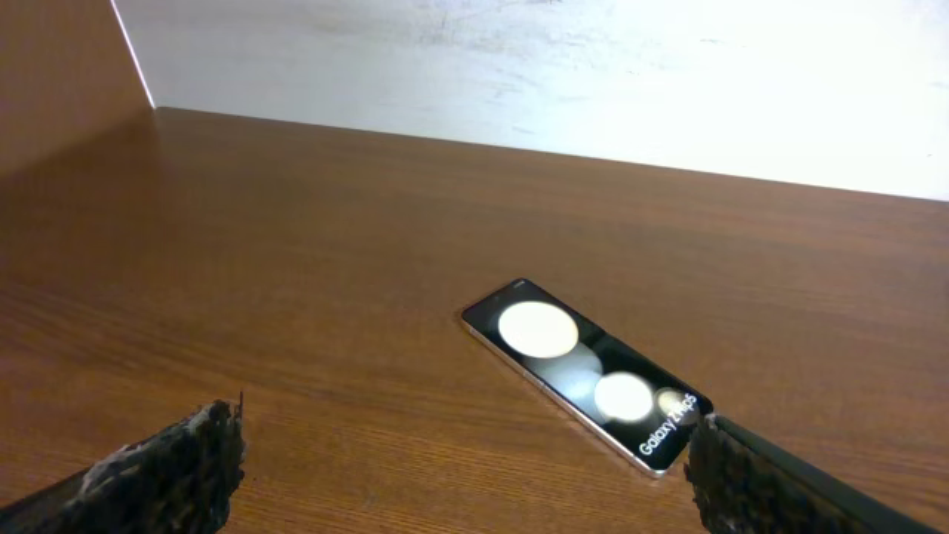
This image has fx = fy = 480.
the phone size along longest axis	16.7 centimetres.
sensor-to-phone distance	29.6 centimetres.
